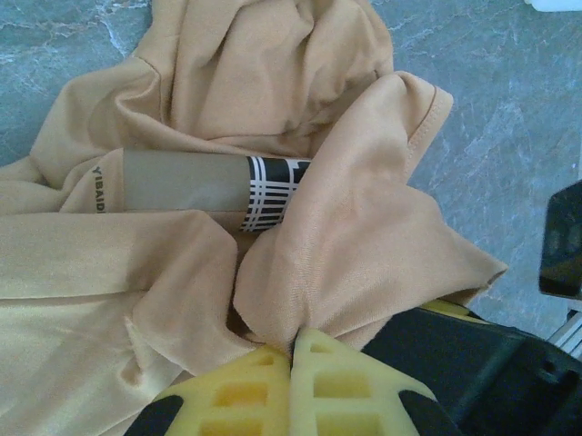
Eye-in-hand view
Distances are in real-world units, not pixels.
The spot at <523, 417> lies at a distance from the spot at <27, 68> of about 8 inches.
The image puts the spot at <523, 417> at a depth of 4 inches.
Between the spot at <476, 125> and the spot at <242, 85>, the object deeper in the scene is the spot at <476, 125>.
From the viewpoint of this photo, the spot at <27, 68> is 5 inches away.
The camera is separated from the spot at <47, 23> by 5 inches.
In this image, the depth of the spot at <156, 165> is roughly 5 inches.
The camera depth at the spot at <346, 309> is 4 inches.
